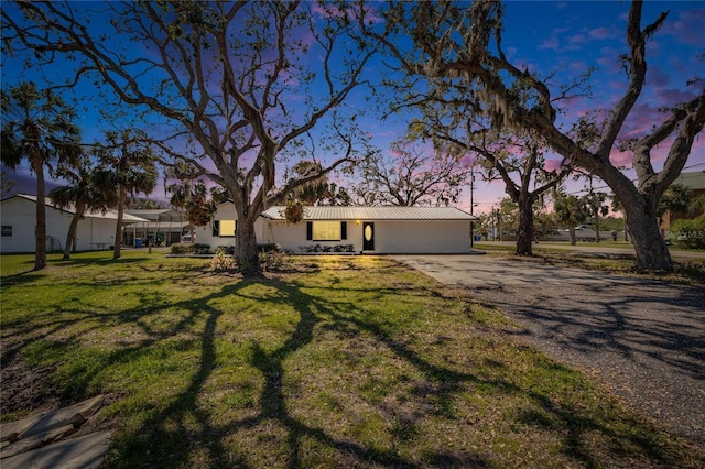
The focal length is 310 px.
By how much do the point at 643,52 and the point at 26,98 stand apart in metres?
25.6

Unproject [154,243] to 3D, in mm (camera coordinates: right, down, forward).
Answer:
(-25752, 1219, 39812)

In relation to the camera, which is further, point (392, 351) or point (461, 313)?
point (461, 313)

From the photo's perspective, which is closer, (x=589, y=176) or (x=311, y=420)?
(x=311, y=420)

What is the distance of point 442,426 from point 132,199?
2832 cm

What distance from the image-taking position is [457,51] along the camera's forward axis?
412 inches

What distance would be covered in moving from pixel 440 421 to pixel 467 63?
37.0 ft

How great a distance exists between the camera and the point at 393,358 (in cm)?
429

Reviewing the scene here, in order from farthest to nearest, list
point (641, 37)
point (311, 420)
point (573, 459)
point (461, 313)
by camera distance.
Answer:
point (641, 37)
point (461, 313)
point (311, 420)
point (573, 459)

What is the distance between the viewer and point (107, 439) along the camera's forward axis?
2797mm

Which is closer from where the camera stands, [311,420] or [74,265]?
[311,420]

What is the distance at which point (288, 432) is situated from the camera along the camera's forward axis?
9.11 feet

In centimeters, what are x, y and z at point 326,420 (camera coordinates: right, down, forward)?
(-25, 179, 295)

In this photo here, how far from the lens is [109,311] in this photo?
7.09 meters

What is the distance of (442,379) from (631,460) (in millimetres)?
1702

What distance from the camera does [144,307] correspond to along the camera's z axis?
7.31 m

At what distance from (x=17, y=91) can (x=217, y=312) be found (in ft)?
52.7

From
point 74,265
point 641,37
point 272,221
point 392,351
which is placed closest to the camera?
point 392,351

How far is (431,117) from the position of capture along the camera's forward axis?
53.7ft

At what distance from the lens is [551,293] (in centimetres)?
810

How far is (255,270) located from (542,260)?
597 inches

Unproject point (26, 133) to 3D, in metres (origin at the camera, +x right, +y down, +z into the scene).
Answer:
(-15.16, -4.69, 14.23)

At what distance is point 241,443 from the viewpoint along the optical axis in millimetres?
2650
